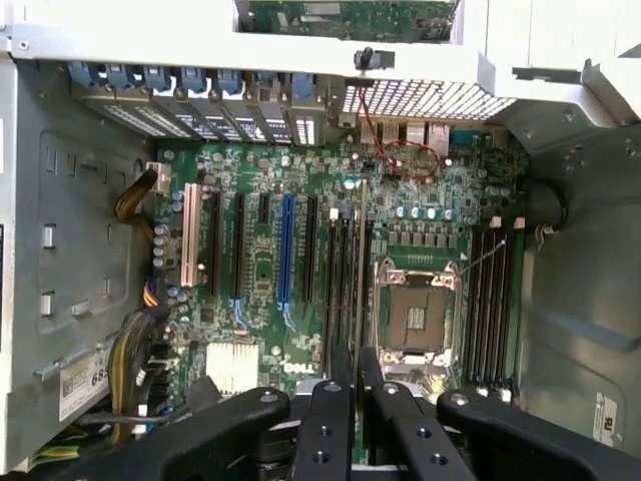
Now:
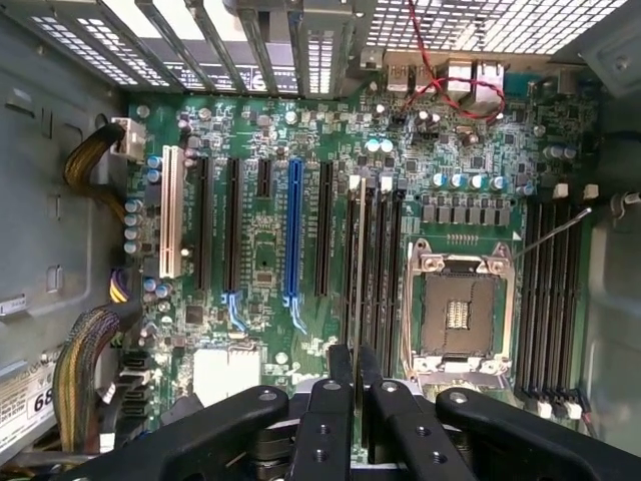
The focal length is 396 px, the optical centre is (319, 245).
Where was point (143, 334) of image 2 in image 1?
[167, 330]
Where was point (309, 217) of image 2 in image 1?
[299, 240]
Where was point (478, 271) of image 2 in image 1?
[432, 283]
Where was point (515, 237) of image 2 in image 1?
[462, 257]
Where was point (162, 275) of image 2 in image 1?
[183, 284]
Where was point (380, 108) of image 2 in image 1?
[355, 156]
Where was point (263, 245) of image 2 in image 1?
[263, 261]
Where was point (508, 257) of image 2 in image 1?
[456, 272]
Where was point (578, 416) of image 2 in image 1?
[508, 399]
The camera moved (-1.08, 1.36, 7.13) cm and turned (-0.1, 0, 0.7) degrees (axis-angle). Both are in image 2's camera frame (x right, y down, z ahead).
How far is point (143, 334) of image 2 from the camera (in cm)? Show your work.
Match in image 1: (167, 330)
Lens distortion: small
Without the rotation = (167, 330) rotated by (0.1, 0, -0.7) degrees = (168, 331)
Parallax in x = 168 - 143 = 25 px
Pixels from centre = 168 - 319 = -151 px
Depth = (focal length * move right - pixels from centre * move ahead) / parallax = (396 * (-1.08) - (-151) * 7.13) / 25 = (-427.68 - (-1076.63)) / 25 = 648.95 / 25 = 26.0 cm
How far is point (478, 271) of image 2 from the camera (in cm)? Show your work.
Match in image 1: (432, 283)
Lens distortion: small
Without the rotation = (432, 283) rotated by (0.1, 0, -0.7) degrees = (432, 281)
Parallax in x = 432 - 478 = -46 px
Pixels from centre = 432 - 319 = 113 px
Depth = (focal length * move right - pixels from centre * move ahead) / parallax = (396 * (-1.08) - 113 * 7.13) / (-46) = (-427.68 - 805.69) / (-46) = -1233.37 / (-46) = 26.8 cm
